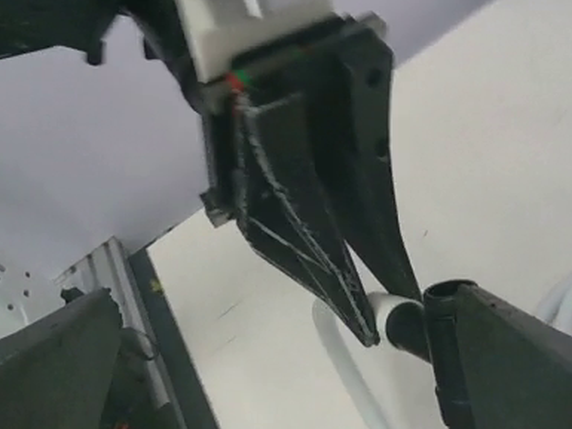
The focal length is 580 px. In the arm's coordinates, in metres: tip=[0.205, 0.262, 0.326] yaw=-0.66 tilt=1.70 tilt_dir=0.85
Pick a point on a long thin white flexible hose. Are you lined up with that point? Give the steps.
Long thin white flexible hose: pixel (560, 309)
Where the gripper would land if lowered vertically: below the image
Offset right in the image ≈ 0.083 m
Offset up in the image ≈ 0.191 m
Image right, in the arm's axes = (cos(yaw), sin(yaw)) = (cos(-0.66), sin(-0.66)) = (0.790, -0.613)
Image up, in the arm's axes = (-sin(yaw), cos(yaw)) = (0.613, 0.790)
Move = offset right × image right + offset up × image up = 0.083 × (0.790, -0.613) + 0.191 × (0.613, 0.790) = (0.183, 0.100) m
Target = tip + move = (0.205, 0.262) + (0.183, 0.100) = (0.388, 0.362) m
Distance to move = √(0.183² + 0.100²) = 0.209 m
Lined up (within 0.02 m)? 0.209 ≥ 0.02, so no
